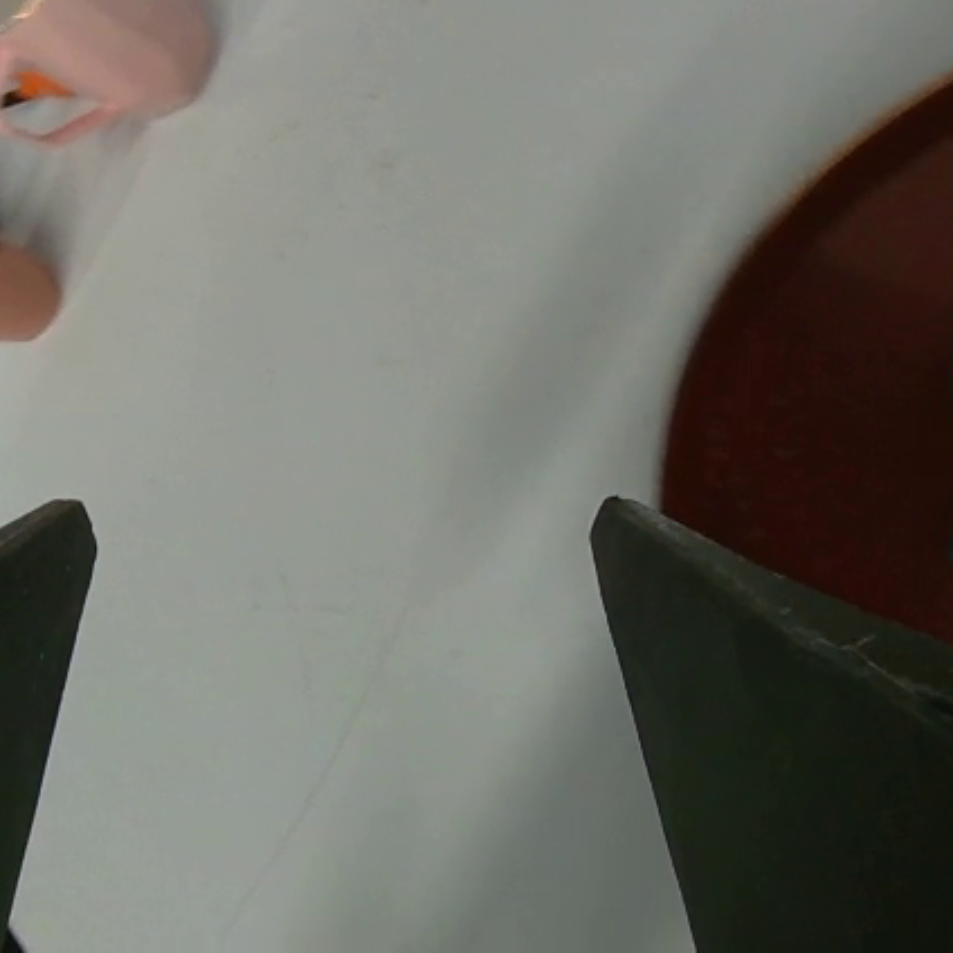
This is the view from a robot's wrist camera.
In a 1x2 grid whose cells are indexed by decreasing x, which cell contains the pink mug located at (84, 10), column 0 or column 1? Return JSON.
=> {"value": "column 1"}
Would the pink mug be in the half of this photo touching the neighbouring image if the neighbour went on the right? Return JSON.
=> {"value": "no"}
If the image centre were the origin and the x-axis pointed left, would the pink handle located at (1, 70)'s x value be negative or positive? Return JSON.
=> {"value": "positive"}
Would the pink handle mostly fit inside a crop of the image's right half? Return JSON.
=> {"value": "no"}
